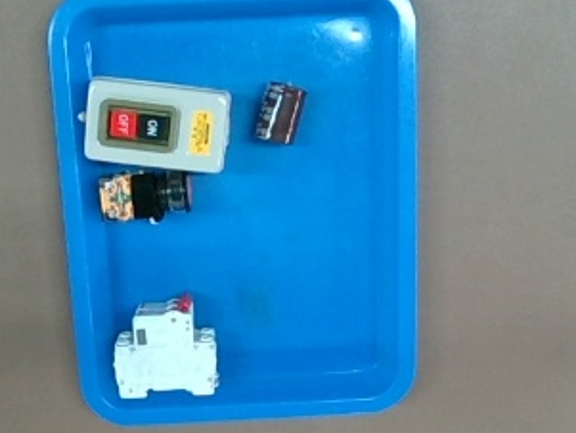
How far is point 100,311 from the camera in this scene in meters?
0.562

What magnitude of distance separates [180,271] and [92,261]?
0.071 meters

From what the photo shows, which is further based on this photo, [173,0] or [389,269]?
[389,269]

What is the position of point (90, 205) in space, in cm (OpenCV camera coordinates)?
(-14.8, -0.8, 54.6)

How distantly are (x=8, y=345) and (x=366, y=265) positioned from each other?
29.7 cm

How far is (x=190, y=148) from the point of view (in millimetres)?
517

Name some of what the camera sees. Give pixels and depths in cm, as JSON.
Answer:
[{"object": "blue tray", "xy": [356, 294], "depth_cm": 60.3}]

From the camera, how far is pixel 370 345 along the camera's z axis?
0.612 meters

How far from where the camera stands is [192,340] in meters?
0.560

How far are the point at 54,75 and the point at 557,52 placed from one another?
376mm

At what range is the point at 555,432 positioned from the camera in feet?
2.102

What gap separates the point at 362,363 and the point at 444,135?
19.4cm

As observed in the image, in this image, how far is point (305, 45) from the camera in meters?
0.563

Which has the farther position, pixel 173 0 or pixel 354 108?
pixel 354 108

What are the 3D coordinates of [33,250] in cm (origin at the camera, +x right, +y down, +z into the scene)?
(-20.1, 2.6, 57.1)

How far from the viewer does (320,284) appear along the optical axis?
23.60 inches

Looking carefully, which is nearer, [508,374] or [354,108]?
[354,108]

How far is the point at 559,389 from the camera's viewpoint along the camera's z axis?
2.080ft
